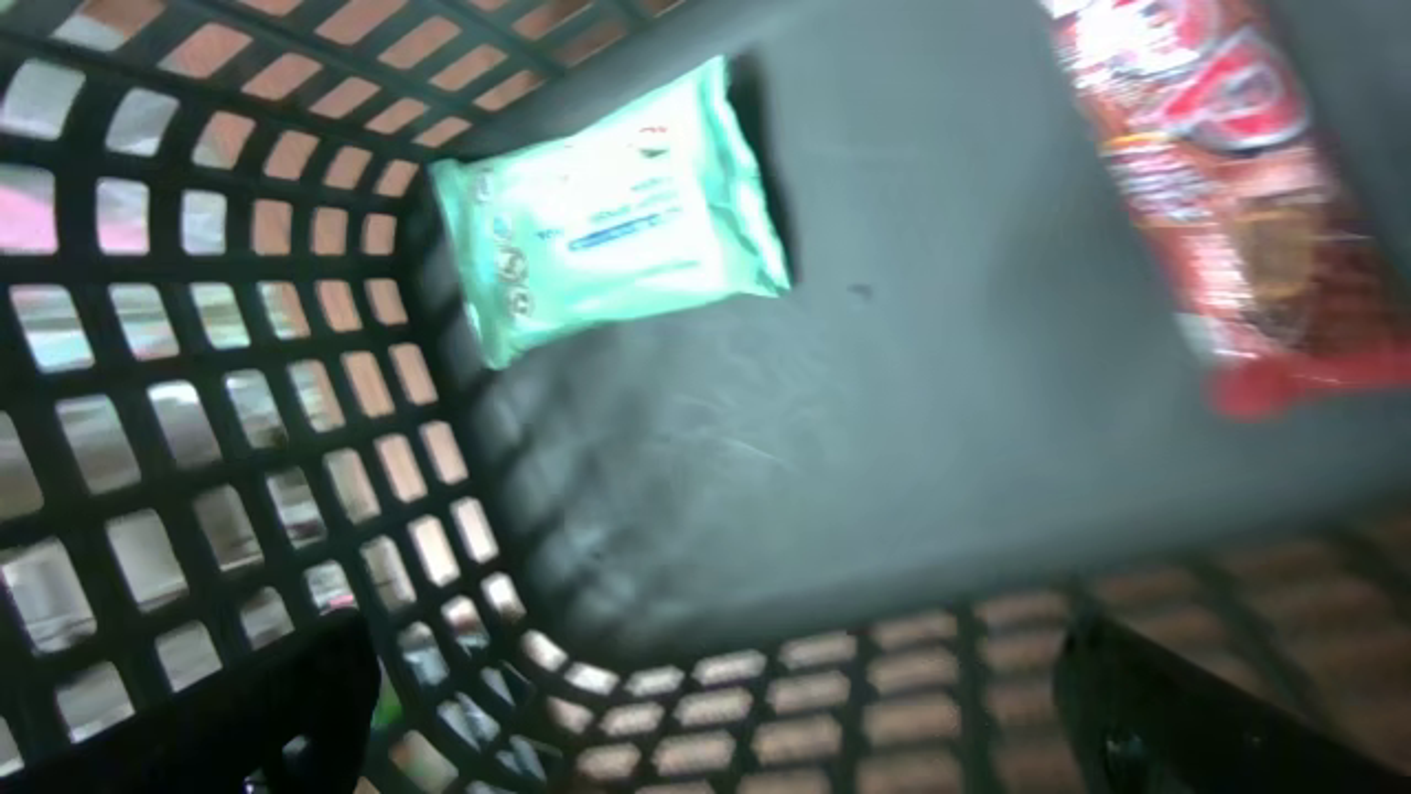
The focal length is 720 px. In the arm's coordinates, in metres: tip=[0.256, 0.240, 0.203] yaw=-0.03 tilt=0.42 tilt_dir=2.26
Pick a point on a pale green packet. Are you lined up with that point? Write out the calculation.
Pale green packet: pixel (609, 228)
Going straight down, the gripper lands at: (843, 422)
Error right in the picture ≈ -0.086 m
Error up in the picture ≈ 0.070 m
Picture right, in the arm's axes = (cos(yaw), sin(yaw)) = (cos(-0.03), sin(-0.03)) = (1.000, -0.030)
Picture up, in the arm's axes = (-sin(yaw), cos(yaw)) = (0.030, 1.000)
Move = error right * picture right + error up * picture up = -0.086 * (1.000, -0.030) + 0.070 * (0.030, 1.000) = (-0.084, 0.073) m
Target = tip + move = (0.256, 0.240) + (-0.084, 0.073) = (0.172, 0.313) m
Distance to move = sqrt((-0.084)^2 + 0.073^2) = 0.111 m
Lined up (within 0.02 m)? 0.111 >= 0.02, so no
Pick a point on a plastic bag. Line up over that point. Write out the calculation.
Plastic bag: pixel (1295, 323)
Going straight down, the gripper lands at: (843, 422)
Error right in the picture ≈ 0.134 m
Error up in the picture ≈ 0.040 m
Picture right, in the arm's axes = (cos(yaw), sin(yaw)) = (cos(-0.03), sin(-0.03)) = (1.000, -0.030)
Picture up, in the arm's axes = (-sin(yaw), cos(yaw)) = (0.030, 1.000)
Move = error right * picture right + error up * picture up = 0.134 * (1.000, -0.030) + 0.040 * (0.030, 1.000) = (0.135, 0.036) m
Target = tip + move = (0.256, 0.240) + (0.135, 0.036) = (0.391, 0.276) m
Distance to move = sqrt(0.135^2 + 0.036^2) = 0.140 m
Lined up to begin with (within 0.02 m)? 0.140 >= 0.02, so no
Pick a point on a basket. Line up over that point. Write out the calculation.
Basket: pixel (252, 473)
Going straight down, the gripper lands at: (843, 422)
Error right in the picture ≈ -0.176 m
Error up in the picture ≈ -0.011 m
Picture right, in the arm's axes = (cos(yaw), sin(yaw)) = (cos(-0.03), sin(-0.03)) = (1.000, -0.030)
Picture up, in the arm's axes = (-sin(yaw), cos(yaw)) = (0.030, 1.000)
Move = error right * picture right + error up * picture up = -0.176 * (1.000, -0.030) + (-0.011) * (0.030, 1.000) = (-0.176, -0.006) m
Target = tip + move = (0.256, 0.240) + (-0.176, -0.006) = (0.080, 0.234) m
Distance to move = sqrt((-0.176)^2 + (-0.006)^2) = 0.176 m
Lined up to begin with (within 0.02 m)? 0.176 >= 0.02, so no
